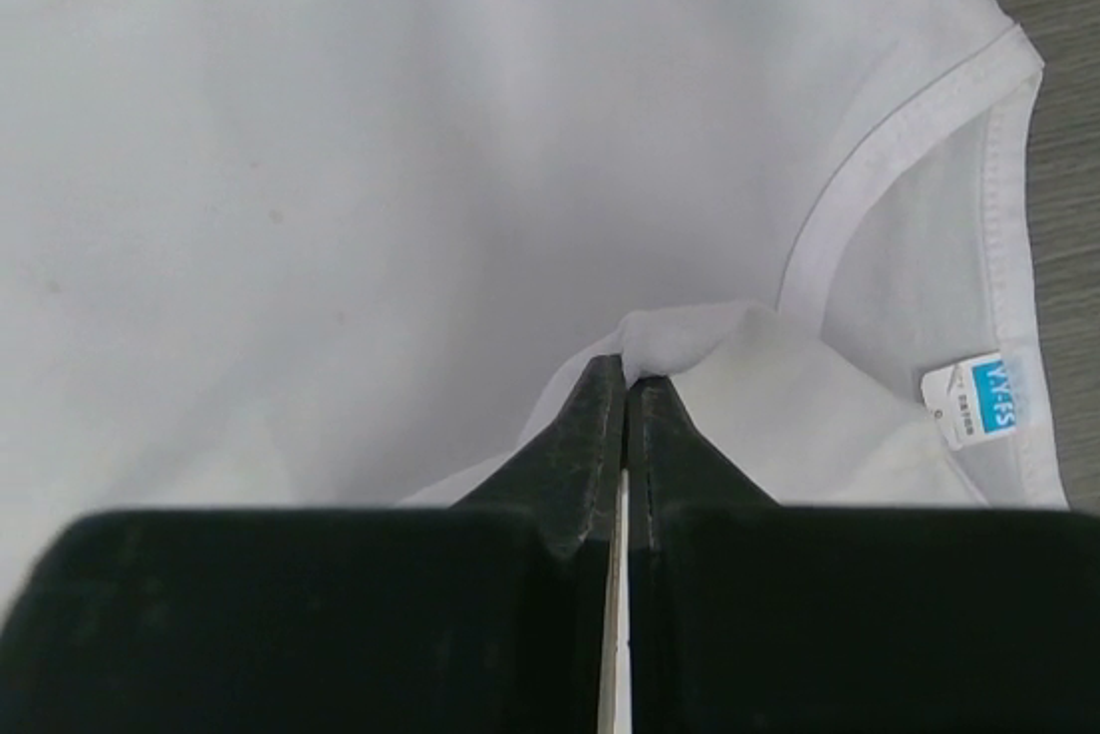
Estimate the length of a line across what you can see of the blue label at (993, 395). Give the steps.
True size ~ 2.1 cm
Endpoints: (986, 362), (1001, 430)
Size in the image = sqrt((1001 - 986)**2 + (430 - 362)**2) = 70 px
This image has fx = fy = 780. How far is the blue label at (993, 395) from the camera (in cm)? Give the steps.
Depth = focal length * true size / size in the image = 780 * 2.1 / 70 = 23.4 cm
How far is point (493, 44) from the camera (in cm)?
21.9
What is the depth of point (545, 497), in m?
0.082
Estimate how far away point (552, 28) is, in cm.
21.9
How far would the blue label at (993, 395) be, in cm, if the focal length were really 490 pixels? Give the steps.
Depth = focal length * true size / size in the image = 490 * 2.1 / 70 = 14.7 cm
